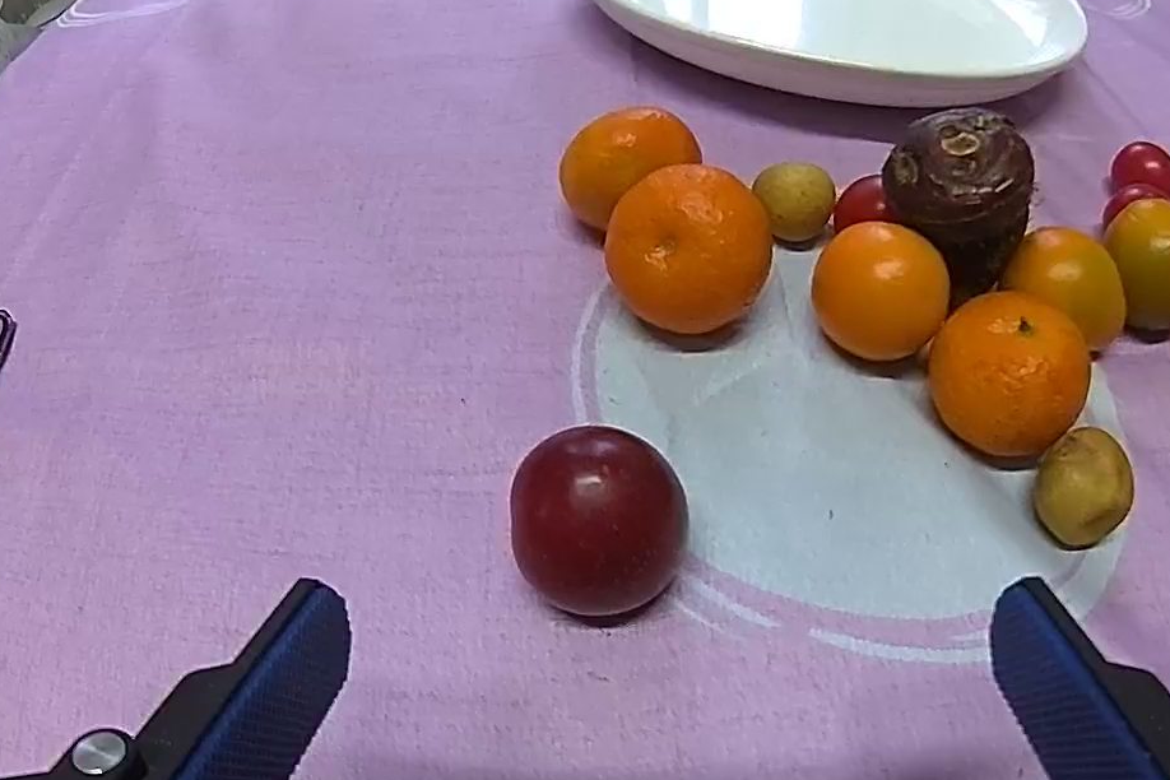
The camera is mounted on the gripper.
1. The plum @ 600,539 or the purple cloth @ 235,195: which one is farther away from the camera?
the purple cloth
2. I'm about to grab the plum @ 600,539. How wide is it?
3.5 cm
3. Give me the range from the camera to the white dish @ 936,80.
25.9 cm
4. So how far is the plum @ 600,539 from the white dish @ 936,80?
20.8 cm
